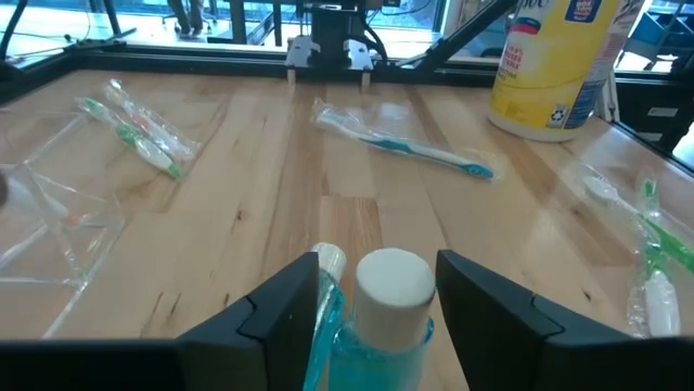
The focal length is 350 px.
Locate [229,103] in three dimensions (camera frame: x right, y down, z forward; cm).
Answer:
(-14.5, -11.5, 42.3)

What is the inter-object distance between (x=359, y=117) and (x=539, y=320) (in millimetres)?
369

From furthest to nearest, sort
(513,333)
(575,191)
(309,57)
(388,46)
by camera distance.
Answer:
(388,46)
(309,57)
(575,191)
(513,333)

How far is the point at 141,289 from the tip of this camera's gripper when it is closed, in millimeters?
157

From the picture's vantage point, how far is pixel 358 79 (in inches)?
20.11

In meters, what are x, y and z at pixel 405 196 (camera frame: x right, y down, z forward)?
(0.045, -0.002, 0.287)

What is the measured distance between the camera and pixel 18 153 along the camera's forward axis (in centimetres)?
30.4

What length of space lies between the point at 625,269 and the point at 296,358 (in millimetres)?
250

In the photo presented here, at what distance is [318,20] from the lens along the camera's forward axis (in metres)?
0.479

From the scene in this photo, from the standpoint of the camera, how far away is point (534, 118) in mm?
375

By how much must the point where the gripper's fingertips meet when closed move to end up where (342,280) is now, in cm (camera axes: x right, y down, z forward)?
(-1.4, 3.0, 10.1)

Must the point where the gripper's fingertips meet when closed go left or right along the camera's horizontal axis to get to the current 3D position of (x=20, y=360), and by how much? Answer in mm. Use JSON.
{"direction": "left", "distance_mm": 43}

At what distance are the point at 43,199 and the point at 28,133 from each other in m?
0.131

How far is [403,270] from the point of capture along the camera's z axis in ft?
0.322

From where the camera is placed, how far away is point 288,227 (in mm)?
247

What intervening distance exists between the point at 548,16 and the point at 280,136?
28.2cm

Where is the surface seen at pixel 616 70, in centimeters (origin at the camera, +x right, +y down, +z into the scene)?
(44.9, -21.6, 58.3)

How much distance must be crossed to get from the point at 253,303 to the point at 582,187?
33.9cm

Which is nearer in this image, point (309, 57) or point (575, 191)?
point (575, 191)

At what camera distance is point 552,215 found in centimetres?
27.7

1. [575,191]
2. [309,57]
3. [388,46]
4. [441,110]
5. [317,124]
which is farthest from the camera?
[388,46]

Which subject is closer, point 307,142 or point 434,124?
point 307,142

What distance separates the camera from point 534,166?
34.0cm

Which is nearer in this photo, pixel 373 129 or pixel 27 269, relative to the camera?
pixel 27 269

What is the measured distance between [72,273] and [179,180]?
10.4 cm

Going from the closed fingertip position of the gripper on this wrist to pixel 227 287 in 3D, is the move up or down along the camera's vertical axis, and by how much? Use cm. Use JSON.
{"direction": "down", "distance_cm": 3.2}

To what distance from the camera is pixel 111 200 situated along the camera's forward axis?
0.850 ft
